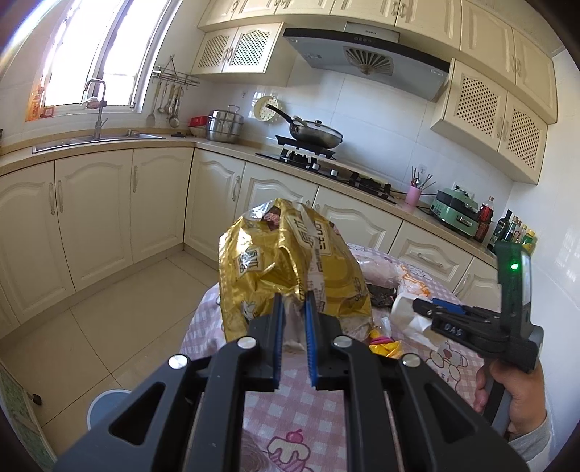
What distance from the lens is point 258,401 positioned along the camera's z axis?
0.16 meters

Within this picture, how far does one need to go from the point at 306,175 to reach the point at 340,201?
7.75 inches

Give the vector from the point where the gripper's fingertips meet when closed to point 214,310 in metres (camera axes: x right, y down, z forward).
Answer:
(-0.103, 0.055, 0.143)

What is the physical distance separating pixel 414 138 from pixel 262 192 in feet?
3.44

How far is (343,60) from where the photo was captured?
1.01m

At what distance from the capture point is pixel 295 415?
6.17 inches

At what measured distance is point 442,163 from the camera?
115.9cm

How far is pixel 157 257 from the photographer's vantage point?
127.5cm

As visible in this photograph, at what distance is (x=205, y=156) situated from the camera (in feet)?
3.86

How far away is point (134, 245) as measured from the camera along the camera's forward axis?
105.6 cm

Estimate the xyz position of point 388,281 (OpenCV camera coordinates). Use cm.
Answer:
(17.8, 7.2, 38.2)

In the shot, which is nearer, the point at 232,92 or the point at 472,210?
the point at 472,210

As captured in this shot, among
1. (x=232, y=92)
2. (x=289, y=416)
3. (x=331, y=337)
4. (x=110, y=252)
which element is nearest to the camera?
(x=331, y=337)

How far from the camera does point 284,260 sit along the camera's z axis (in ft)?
0.42

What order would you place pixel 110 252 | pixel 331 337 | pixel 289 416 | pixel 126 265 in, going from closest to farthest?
pixel 331 337
pixel 289 416
pixel 110 252
pixel 126 265

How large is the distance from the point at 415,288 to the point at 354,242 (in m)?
0.66

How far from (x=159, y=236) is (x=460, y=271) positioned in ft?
5.51

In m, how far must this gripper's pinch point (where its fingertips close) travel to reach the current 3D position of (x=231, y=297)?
0.04

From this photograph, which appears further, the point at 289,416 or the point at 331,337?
the point at 289,416

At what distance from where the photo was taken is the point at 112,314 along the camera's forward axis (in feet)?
2.67

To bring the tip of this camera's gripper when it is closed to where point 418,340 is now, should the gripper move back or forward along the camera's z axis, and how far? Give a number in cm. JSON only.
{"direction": "forward", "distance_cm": 11.1}

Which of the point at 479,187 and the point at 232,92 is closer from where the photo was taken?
the point at 479,187

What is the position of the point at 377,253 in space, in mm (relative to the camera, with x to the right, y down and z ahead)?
(221, 29, 548)

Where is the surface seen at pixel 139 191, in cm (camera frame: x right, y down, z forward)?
(-80.5, -26.9, 95.0)

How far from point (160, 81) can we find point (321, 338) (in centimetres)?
192.0

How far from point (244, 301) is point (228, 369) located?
0.211 feet

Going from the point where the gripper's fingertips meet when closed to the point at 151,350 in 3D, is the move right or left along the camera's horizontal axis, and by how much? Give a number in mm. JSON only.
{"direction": "left", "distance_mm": 631}
